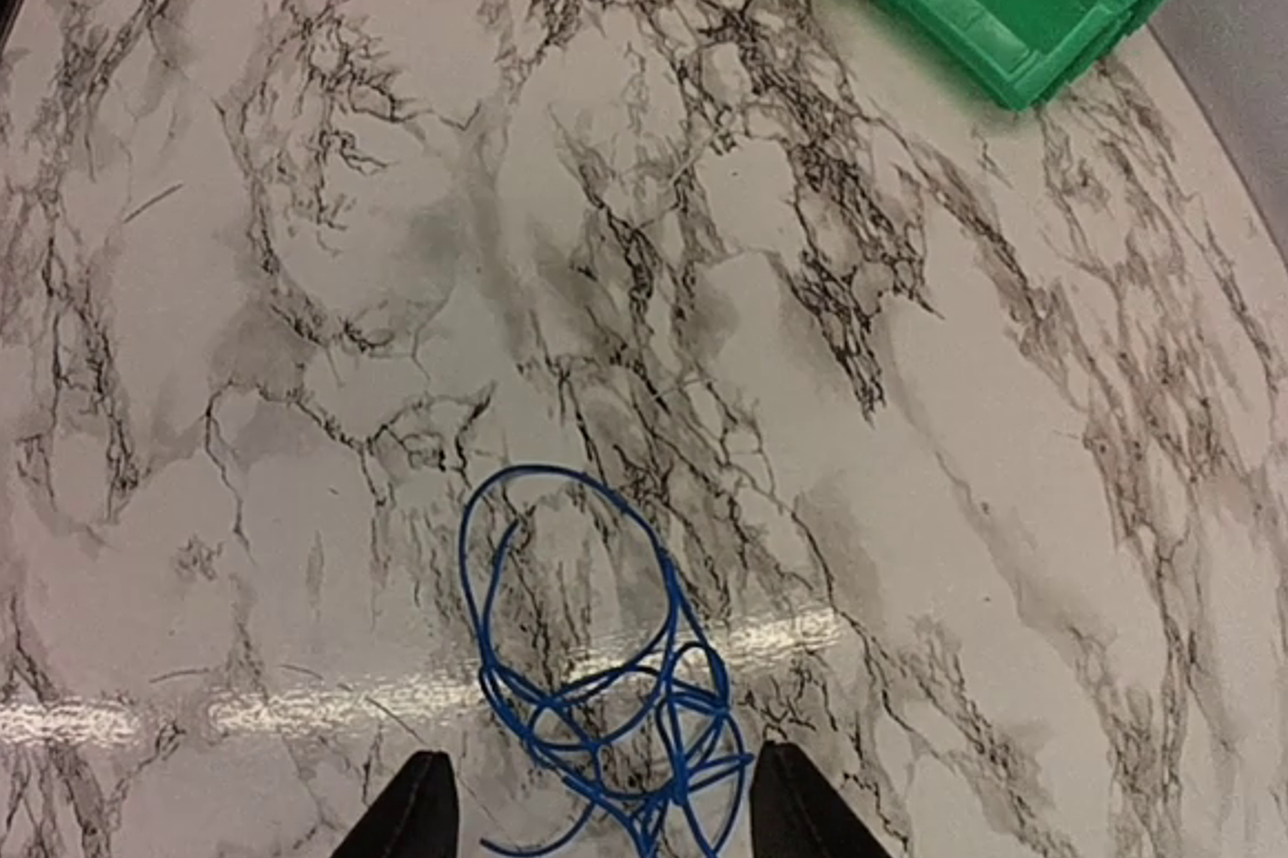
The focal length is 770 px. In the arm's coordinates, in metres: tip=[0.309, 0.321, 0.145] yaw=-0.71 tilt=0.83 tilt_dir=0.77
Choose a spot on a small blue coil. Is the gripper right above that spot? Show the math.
Small blue coil: pixel (690, 715)
Where the gripper would land: (560, 732)
Offset right in the image ~ 0.040 m
Offset up in the image ~ 0.004 m
Image right, in the arm's axes = (cos(yaw), sin(yaw)) = (cos(-0.71), sin(-0.71)) = (0.758, -0.652)
Image up, in the arm's axes = (-sin(yaw), cos(yaw)) = (0.652, 0.758)
Move = offset right * image right + offset up * image up = 0.040 * (0.758, -0.652) + 0.004 * (0.652, 0.758) = (0.033, -0.023) m
New position = tip + move = (0.309, 0.321) + (0.033, -0.023) = (0.342, 0.298) m
Distance to move = sqrt(0.033**2 + (-0.023)**2) = 0.040 m
Lined up (within 0.02 m)? 0.040 >= 0.02, so no
